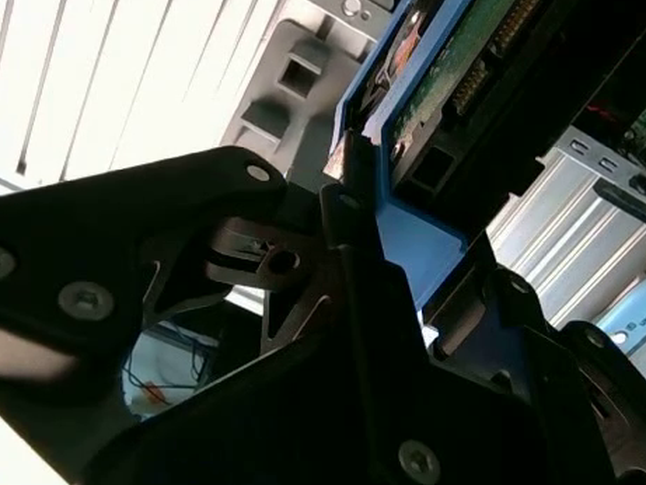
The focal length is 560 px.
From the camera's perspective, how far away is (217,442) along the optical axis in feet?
0.21

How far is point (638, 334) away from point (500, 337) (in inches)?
20.47

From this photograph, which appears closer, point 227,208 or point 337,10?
point 227,208

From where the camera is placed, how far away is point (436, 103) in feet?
0.43

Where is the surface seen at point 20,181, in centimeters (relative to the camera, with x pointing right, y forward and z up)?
(-30.0, 57.1, 6.1)

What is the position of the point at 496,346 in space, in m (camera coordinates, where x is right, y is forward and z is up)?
(0.034, 0.108, -0.021)

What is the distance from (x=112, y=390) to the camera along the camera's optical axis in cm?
7.3

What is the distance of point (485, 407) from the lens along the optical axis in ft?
0.27

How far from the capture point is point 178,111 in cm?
51.2

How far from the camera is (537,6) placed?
0.11m

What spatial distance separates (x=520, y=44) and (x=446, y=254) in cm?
5.0

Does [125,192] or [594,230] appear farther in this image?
[594,230]

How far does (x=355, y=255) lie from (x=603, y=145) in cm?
27.1

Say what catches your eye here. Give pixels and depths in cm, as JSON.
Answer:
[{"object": "bare green circuit board", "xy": [479, 42], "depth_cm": 12.1}]

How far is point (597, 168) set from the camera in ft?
1.04

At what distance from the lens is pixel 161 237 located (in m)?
0.09

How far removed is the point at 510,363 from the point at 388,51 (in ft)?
0.50

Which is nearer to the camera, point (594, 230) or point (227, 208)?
point (227, 208)
